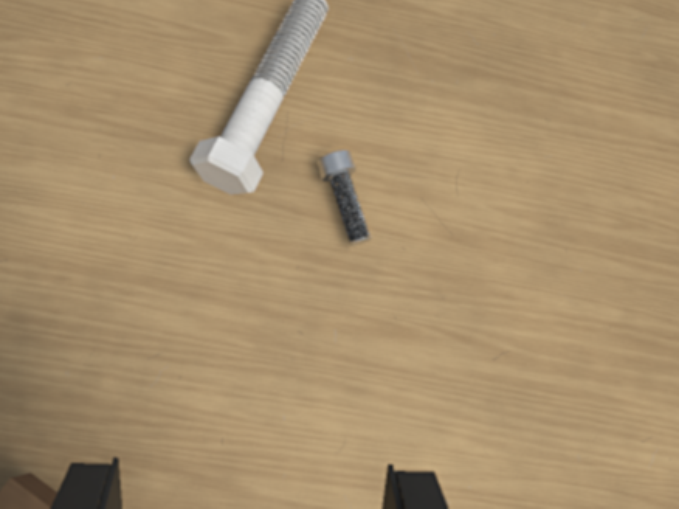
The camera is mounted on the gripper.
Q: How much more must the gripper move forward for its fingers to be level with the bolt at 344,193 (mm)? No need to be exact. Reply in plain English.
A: The along-axis distance from the fingertips to the bolt at 344,193 works out to 256 mm.
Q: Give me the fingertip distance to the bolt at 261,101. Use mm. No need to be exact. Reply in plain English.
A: The Euclidean distance from the gripper fingertips to the bolt at 261,101 is 270 mm.
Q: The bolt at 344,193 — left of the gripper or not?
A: No
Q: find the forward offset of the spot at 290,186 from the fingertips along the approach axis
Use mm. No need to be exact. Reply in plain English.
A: The approach-axis offset between the TCP and the spot at 290,186 is 267 mm.
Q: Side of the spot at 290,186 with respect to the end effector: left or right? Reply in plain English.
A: Compared with the jaws, the spot at 290,186 is off to the right.
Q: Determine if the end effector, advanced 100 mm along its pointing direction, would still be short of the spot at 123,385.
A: Yes
